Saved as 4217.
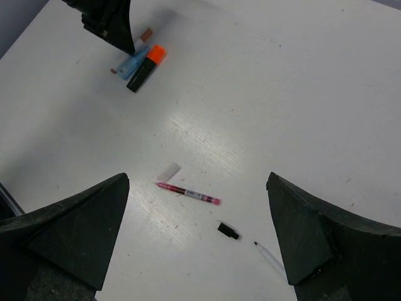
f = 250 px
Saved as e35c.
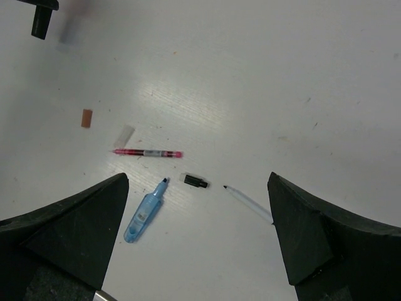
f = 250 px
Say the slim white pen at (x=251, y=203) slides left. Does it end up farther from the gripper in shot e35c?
no
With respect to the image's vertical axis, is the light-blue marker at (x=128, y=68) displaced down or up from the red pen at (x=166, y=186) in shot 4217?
up
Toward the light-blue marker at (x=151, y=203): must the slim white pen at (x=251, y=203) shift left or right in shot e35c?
left
